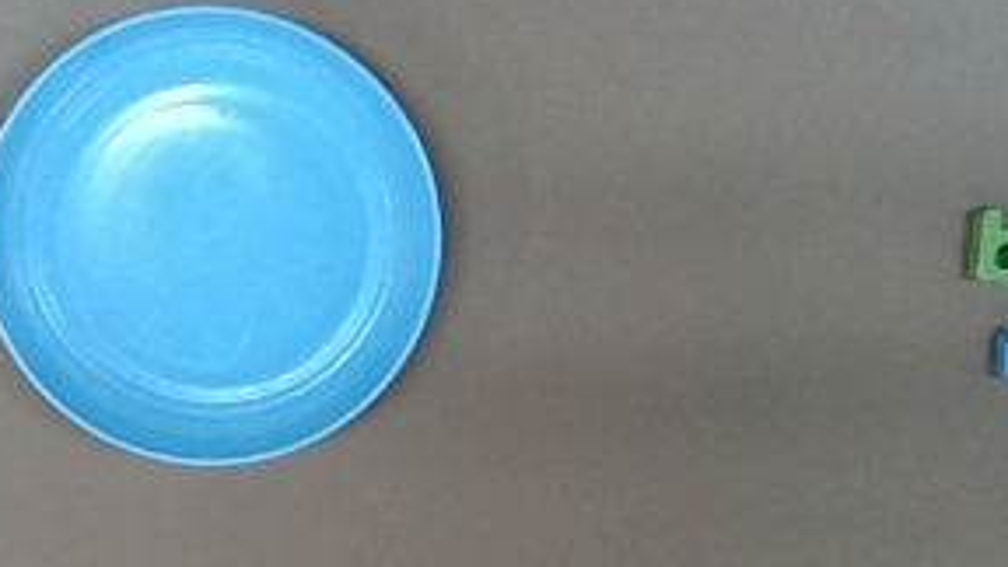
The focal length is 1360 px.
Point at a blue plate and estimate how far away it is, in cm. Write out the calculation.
Pixel: (211, 208)
Opposite edges: (210, 8), (210, 463)
Span in the image = 463 - 8 = 455 px
Real span ≈ 19.9 cm
Depth = focal length · real span / span in the image = 1360 · 19.9 / 455 = 59.5 cm
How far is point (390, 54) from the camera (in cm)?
59.4
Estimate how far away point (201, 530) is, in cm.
63.3
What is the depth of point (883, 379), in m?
0.62
